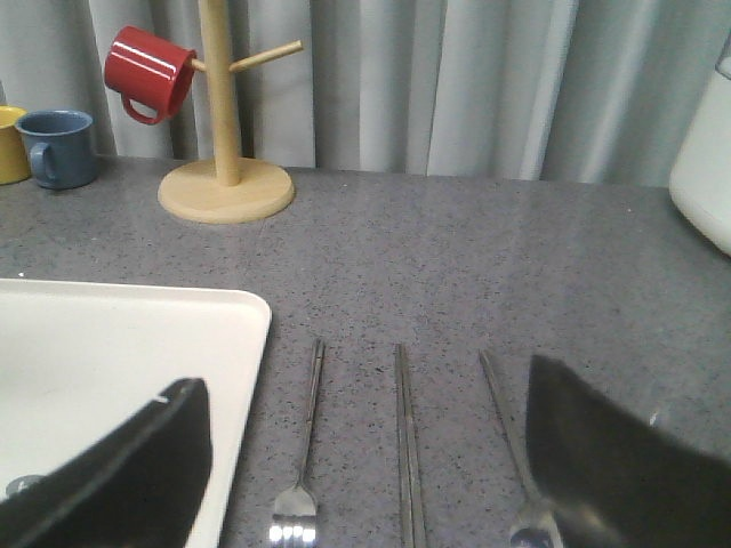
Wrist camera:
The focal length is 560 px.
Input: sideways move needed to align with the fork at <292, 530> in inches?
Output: Left 1.7 inches.
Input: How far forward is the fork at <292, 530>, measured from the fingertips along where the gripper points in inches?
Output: 5.7 inches.
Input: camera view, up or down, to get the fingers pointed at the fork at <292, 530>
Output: Down.
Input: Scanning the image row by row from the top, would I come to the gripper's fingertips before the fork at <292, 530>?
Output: Yes.
